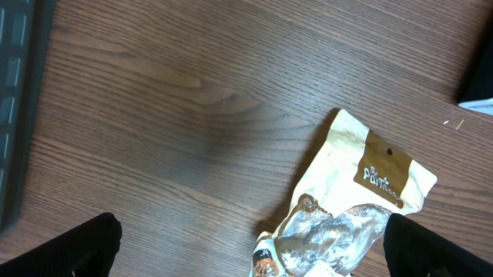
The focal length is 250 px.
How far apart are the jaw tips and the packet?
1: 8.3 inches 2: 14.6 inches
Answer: 1: 8.3 inches
